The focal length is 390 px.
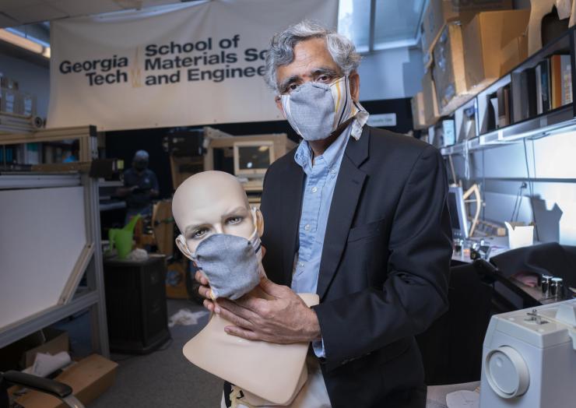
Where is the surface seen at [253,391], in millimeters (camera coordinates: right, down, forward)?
(-74, 401, 837)

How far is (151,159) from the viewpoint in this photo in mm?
9102

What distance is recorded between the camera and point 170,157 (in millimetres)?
4766

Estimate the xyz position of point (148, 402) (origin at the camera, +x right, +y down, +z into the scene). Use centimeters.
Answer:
(-96, 136, 268)

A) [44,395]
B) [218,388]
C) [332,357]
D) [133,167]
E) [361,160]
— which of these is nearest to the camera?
[332,357]

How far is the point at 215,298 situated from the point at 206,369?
175 millimetres

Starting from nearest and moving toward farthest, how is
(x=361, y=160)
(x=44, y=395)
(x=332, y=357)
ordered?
(x=332, y=357), (x=361, y=160), (x=44, y=395)

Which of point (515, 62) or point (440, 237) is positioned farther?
point (515, 62)

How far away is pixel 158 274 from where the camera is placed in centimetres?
367

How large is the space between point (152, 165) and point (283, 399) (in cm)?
896

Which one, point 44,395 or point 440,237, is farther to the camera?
point 44,395

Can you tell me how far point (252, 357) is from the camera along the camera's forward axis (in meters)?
0.87

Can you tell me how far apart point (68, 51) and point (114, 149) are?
566 cm

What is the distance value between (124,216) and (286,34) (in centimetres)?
736

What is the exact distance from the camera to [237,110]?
3611mm

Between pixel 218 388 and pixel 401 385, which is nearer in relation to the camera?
pixel 401 385

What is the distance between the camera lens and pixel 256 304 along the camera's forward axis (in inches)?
31.8

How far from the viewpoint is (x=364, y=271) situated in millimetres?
935

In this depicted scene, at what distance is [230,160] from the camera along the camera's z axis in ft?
17.2

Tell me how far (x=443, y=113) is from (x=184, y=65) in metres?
2.68

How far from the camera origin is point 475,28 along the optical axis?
8.70ft

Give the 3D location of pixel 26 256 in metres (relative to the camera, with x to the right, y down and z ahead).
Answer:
(-1.54, 0.31, 2.30)

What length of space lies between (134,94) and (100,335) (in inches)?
86.9
